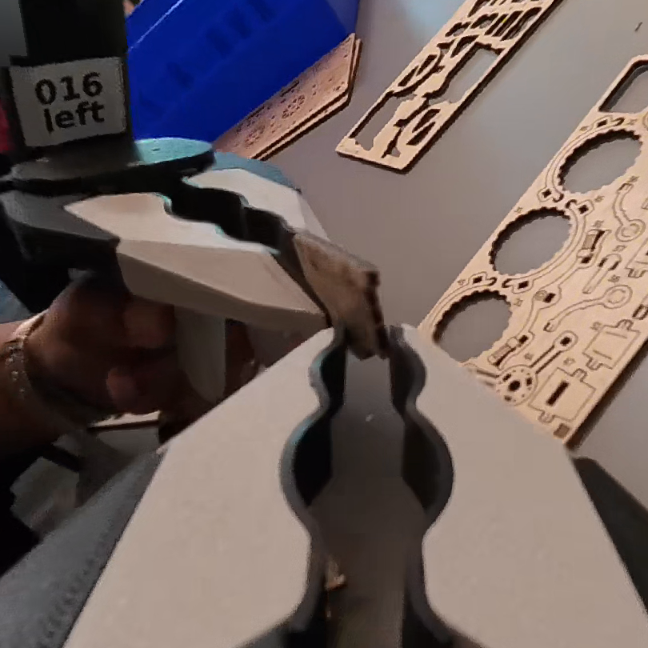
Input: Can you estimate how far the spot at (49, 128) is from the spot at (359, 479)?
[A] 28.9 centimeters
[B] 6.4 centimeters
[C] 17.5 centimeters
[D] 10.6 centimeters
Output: C
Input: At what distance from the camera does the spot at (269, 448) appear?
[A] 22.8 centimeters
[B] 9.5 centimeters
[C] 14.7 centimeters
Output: B
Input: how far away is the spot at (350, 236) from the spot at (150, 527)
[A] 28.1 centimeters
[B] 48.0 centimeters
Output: A
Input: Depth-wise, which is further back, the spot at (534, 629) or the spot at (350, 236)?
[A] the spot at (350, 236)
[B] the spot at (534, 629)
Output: A
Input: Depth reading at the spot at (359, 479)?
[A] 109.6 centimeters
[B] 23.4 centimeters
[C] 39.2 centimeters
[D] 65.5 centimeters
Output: B
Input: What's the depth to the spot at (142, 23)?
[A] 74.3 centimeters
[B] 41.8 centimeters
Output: A
